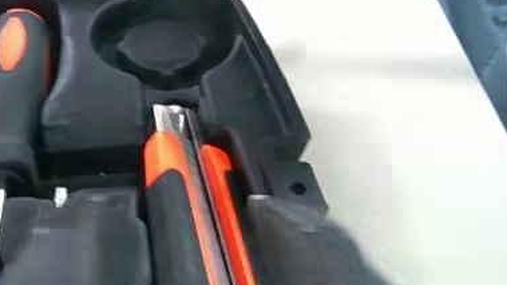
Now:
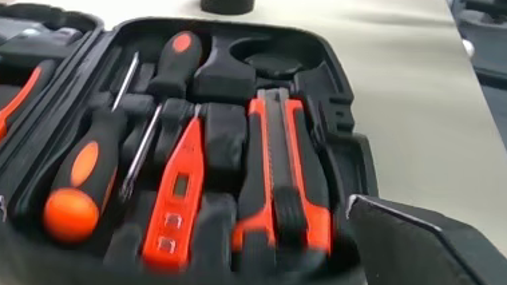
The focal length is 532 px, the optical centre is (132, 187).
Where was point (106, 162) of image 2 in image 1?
out of view
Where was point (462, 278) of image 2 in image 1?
on the gripper
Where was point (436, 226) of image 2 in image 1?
on the gripper
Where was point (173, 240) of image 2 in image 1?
out of view
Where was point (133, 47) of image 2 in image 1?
out of view
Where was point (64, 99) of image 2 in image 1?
out of view
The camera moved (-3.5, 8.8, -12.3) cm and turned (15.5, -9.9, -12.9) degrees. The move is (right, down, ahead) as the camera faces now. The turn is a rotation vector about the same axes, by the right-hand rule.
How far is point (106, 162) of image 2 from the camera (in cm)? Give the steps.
In image 1: out of view, so can't triangulate
Depth by eye ~ 23.4 cm
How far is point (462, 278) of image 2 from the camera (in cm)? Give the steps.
In image 1: it moves with the camera, so can't triangulate
Depth by eye ~ 6.9 cm
